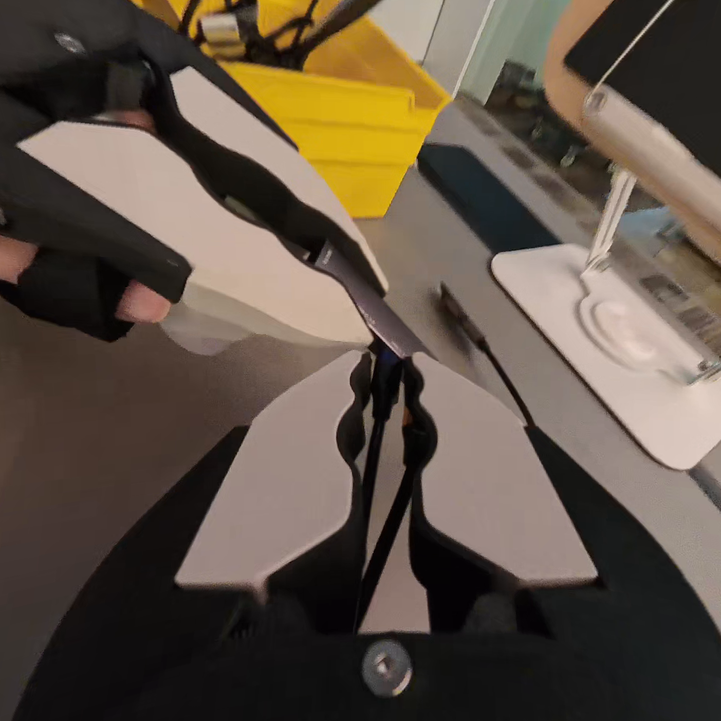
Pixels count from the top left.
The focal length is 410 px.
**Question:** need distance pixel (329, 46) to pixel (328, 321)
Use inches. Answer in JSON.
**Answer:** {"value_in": 14.1}

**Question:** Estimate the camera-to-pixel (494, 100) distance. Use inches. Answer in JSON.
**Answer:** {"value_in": 131.6}

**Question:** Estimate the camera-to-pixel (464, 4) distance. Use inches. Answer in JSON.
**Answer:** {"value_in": 109.8}

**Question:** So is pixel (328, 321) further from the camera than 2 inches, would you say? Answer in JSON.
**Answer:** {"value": true}

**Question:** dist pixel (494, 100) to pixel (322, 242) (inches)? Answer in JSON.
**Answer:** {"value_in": 155.2}

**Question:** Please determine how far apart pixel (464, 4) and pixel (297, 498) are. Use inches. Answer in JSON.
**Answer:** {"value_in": 143.9}

